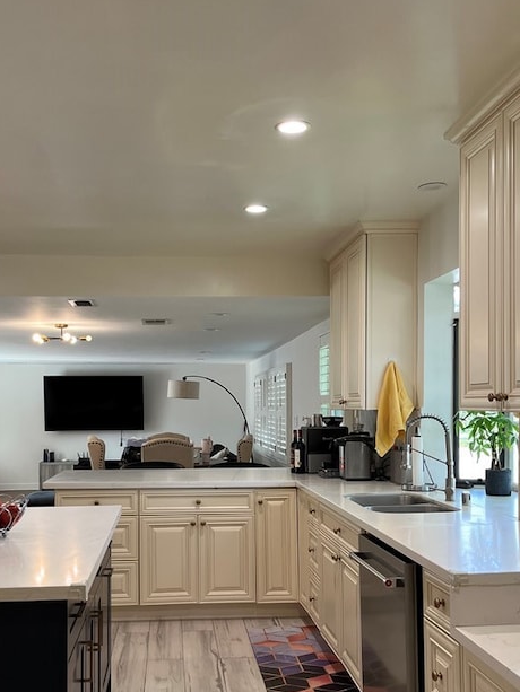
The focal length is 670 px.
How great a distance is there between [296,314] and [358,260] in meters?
1.75

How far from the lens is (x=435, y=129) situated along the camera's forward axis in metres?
2.61

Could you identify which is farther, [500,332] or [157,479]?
[157,479]

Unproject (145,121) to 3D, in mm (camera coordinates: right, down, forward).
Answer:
(-411, -798, 2445)

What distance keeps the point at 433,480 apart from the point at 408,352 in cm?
73

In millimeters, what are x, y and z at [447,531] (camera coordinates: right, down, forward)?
(697, 693, 2489)

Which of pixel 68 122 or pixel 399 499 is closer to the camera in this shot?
pixel 68 122

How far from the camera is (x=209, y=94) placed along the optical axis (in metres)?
2.25

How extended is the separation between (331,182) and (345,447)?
1.74 metres

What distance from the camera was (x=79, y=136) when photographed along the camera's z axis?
100 inches

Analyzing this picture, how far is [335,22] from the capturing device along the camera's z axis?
6.13 feet

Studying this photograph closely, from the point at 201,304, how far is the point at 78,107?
2.72m

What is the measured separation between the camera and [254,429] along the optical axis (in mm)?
11516

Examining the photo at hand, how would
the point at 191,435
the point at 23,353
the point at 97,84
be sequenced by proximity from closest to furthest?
the point at 97,84, the point at 23,353, the point at 191,435

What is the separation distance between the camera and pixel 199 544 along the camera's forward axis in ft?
13.8

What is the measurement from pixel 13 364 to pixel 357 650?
393 inches

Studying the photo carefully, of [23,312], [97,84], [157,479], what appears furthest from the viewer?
[23,312]

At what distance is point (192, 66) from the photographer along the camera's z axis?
2065 mm

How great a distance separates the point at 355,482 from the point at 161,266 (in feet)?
6.24

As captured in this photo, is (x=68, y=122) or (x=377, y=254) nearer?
(x=68, y=122)

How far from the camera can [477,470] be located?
3867 millimetres

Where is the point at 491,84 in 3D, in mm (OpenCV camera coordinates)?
(734, -830, 2243)

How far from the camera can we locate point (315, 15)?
1830mm
